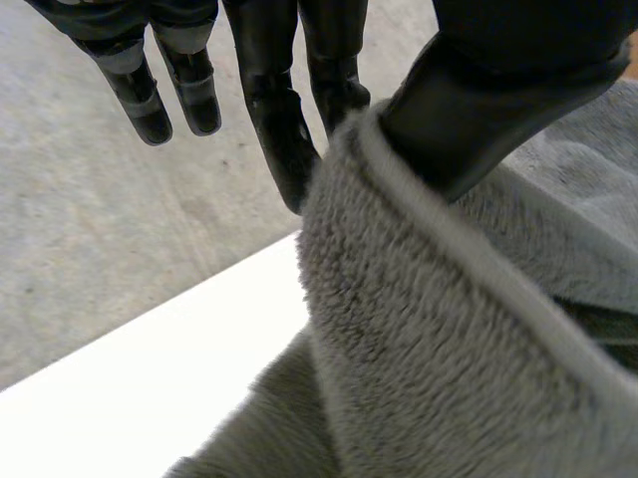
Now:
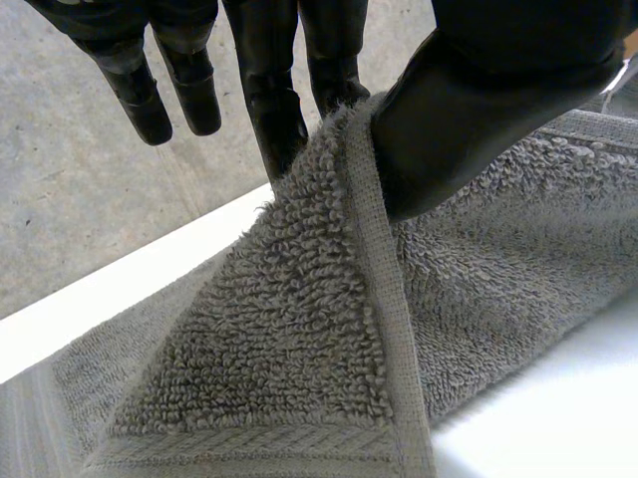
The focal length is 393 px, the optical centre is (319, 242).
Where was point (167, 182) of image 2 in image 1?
[177, 242]
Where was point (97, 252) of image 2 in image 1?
[100, 318]
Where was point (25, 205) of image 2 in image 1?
[27, 273]
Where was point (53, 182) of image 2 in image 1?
[56, 248]
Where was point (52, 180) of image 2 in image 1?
[55, 246]
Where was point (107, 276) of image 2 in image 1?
[105, 348]
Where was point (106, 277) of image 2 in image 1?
[104, 349]
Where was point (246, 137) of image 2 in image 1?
[262, 190]
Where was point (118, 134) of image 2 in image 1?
[124, 195]
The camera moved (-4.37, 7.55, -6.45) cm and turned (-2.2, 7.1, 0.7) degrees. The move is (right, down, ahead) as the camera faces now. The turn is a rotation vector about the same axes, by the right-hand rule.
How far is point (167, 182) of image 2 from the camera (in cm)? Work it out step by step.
Same point in image 1: (177, 242)
Lens distortion: small
With the camera's turn undone = (177, 242) rotated by (2.2, -7.1, -0.7) degrees = (119, 229)
Disparity in x = 119 − 167 = -48 px
Pixels from centre = 119 − 319 = -200 px
Depth = (focal length × move right − pixels from centre × move ahead) ÷ disparity = (393 × (-4.37) − (-200) × (-6.45)) ÷ (-48) = (-1717.41 − 1290) ÷ (-48) = -3007.41 ÷ (-48) = 62.7 cm
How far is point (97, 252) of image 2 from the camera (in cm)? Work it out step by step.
Same point in image 1: (100, 318)
Lens distortion: small
With the camera's turn undone = (100, 318) rotated by (2.2, -7.1, -0.7) degrees = (34, 311)
Disparity in x = 34 − 97 = -63 px
Pixels from centre = 34 − 319 = -285 px
Depth = (focal length × move right − pixels from centre × move ahead) ÷ disparity = (393 × (-4.37) − (-285) × (-6.45)) ÷ (-63) = (-1717.41 − 1838.25) ÷ (-63) = -3555.66 ÷ (-63) = 56.4 cm
